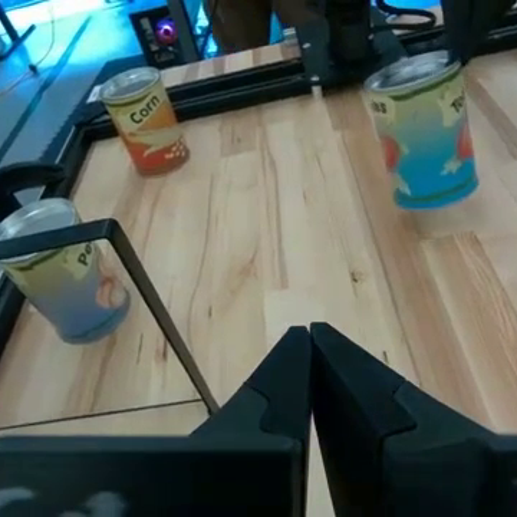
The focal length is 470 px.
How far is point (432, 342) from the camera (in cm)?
31.8
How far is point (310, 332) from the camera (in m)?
0.101
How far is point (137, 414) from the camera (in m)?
0.276
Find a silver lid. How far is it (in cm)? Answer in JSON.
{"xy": [132, 81], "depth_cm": 49.4}
